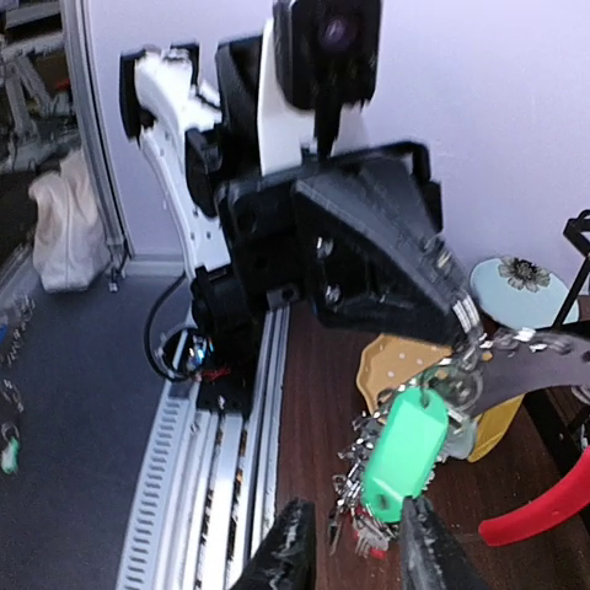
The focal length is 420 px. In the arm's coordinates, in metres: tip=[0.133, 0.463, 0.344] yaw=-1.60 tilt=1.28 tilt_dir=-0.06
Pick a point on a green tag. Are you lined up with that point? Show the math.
Green tag: at (412, 436)
Spot straight below the gripper: below the image
Gap right in the image ≈ 0.019 m
Gap up in the image ≈ 0.030 m
Image right, in the arm's axes = (cos(yaw), sin(yaw)) = (cos(-1.60), sin(-1.60)) = (-0.029, -1.000)
Image up, in the arm's axes = (-sin(yaw), cos(yaw)) = (1.000, -0.029)
Move = gap right × image right + gap up × image up = 0.019 × (-0.029, -1.000) + 0.030 × (1.000, -0.029) = (0.029, -0.020) m
New position = tip + move = (0.133, 0.463) + (0.029, -0.020) = (0.162, 0.443) m
Distance to move = √(0.029² + (-0.020)²) = 0.035 m
Lined up (within 0.02 m)? 0.035 ≥ 0.02, so no
